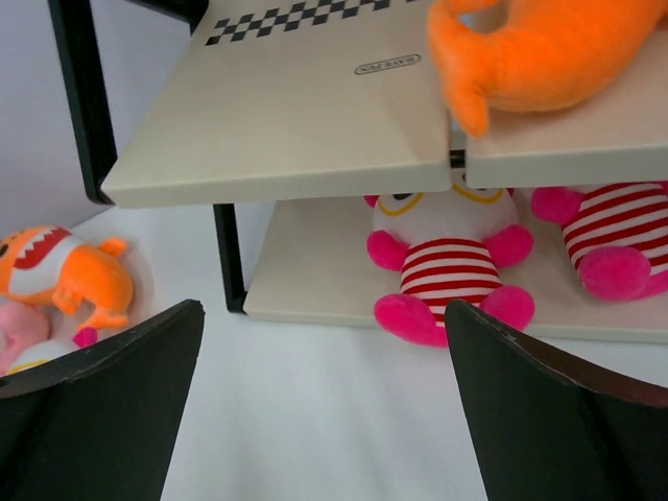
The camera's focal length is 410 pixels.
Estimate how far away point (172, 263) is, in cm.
54.6
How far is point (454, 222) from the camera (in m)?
0.34
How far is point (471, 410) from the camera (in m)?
0.12
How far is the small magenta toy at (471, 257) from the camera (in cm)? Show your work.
Actual size ~ 12.0 cm
Edge pixels: (383, 268), (530, 251)
Apparent size = sqrt((530 - 383)**2 + (268 - 251)**2) = 148 px
Distance from the camera = focal length * actual size / apparent size = 410 * 12.0 / 148 = 33.2 cm
